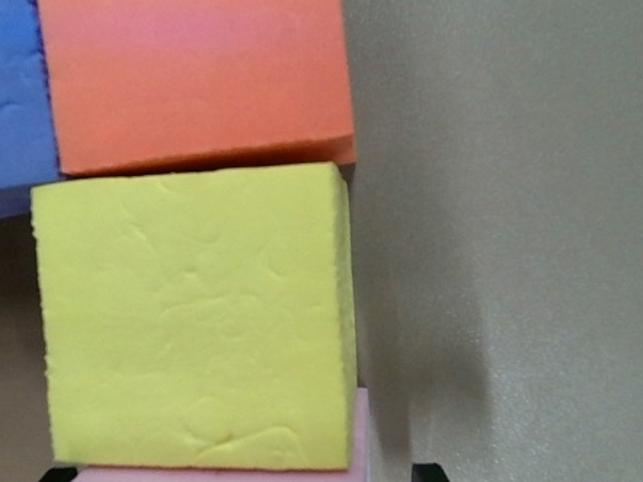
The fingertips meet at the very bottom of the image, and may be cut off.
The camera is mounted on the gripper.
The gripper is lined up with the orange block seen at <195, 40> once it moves 0.01 m left and 0.11 m up.
